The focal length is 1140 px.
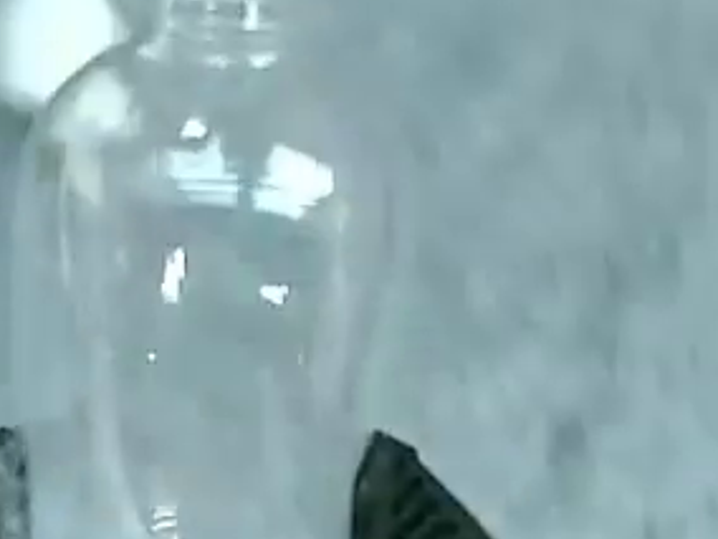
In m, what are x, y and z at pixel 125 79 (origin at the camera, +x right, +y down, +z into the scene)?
(-0.042, -0.034, 0.203)

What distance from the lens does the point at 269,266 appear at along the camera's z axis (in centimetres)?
20.6

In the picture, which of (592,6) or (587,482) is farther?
(587,482)

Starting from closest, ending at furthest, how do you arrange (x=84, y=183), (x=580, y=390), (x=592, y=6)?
(x=84, y=183)
(x=592, y=6)
(x=580, y=390)

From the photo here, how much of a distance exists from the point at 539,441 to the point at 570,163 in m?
0.06

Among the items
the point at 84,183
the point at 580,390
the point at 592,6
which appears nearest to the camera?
the point at 84,183

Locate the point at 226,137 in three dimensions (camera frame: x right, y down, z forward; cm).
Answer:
(-2.4, -2.4, 20.3)

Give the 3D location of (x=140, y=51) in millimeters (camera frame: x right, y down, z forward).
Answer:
(-40, -40, 205)

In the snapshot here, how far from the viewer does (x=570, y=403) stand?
249 millimetres

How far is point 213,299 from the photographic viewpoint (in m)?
0.20

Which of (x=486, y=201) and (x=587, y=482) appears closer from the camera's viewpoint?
(x=486, y=201)

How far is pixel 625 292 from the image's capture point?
0.24m

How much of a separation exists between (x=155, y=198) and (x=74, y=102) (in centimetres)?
2.5

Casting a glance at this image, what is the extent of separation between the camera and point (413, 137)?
22.6cm

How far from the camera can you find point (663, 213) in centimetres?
24.0

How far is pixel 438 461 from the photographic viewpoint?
0.25 m

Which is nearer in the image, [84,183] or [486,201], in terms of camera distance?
[84,183]

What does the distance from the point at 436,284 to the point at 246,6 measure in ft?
0.23

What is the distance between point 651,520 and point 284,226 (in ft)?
0.37

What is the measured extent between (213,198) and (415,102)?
47 millimetres

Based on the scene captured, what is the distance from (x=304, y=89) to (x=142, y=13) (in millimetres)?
33

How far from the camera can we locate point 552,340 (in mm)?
244

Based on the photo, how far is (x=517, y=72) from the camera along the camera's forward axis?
22.7 centimetres
